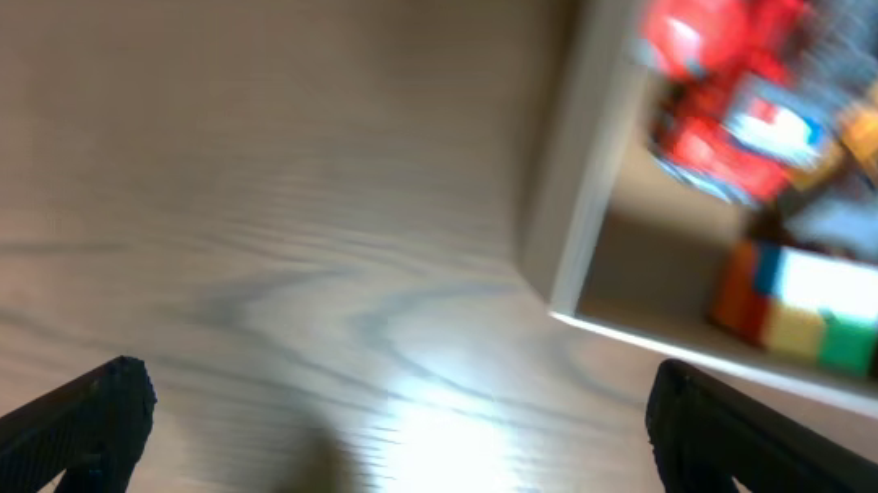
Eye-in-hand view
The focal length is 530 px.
Prompt: Is the gripper more to the left than the colored cube at 804,300 is? (Y/N)
Response: Y

Prompt: Along the gripper's pointing direction, would the colored cube at 804,300 lie beyond a 10 cm advance? (Y/N)
Response: Y

